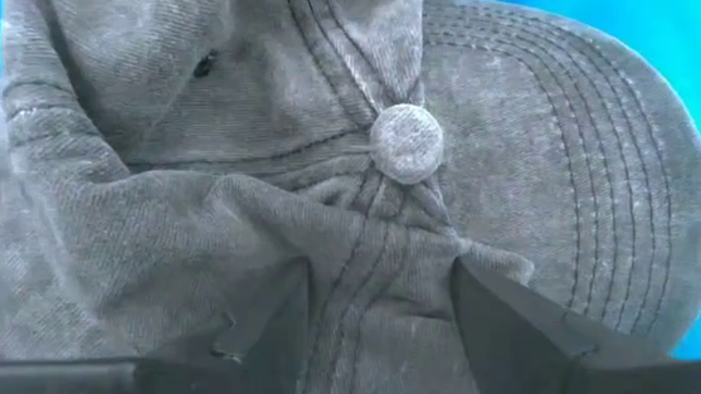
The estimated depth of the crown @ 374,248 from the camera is 99 mm.
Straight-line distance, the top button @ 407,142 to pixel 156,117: 66 mm.
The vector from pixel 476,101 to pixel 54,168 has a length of 108 mm.
